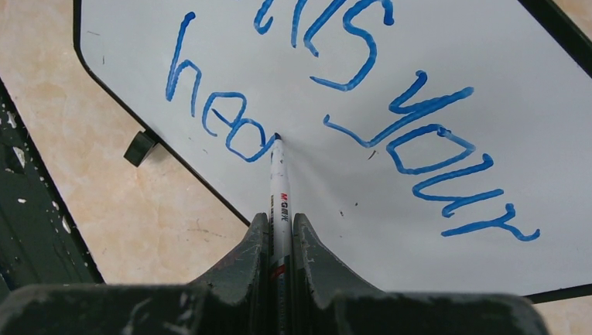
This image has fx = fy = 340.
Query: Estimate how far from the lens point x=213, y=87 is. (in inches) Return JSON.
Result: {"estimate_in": 7.5}
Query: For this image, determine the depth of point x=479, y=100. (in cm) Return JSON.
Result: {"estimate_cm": 12.7}
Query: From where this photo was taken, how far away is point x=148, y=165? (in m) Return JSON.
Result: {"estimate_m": 0.272}
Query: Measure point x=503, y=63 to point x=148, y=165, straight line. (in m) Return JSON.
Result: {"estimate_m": 0.250}
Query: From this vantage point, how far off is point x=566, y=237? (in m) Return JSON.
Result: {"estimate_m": 0.140}
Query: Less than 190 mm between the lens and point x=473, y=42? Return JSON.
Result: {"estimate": true}
